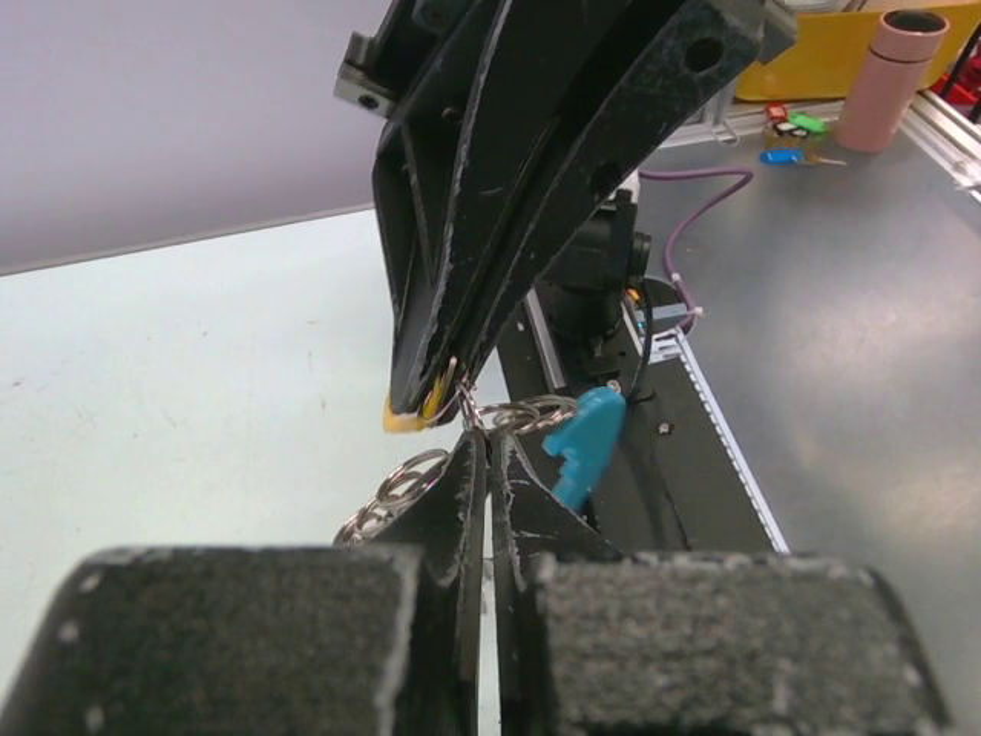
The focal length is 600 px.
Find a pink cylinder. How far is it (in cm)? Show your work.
Location: (908, 37)
Edge pixels: (863, 67), (915, 93)
Span in pixels = √((915 − 863)² + (93 − 67)²) = 58 px
Actual span ≈ 6.3 cm
Distance from the camera = focal length × actual span ÷ span in pixels = 600 × 6.3 ÷ 58 = 65.2 cm
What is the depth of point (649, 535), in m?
0.44
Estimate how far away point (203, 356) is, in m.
0.58
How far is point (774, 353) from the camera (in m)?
0.54
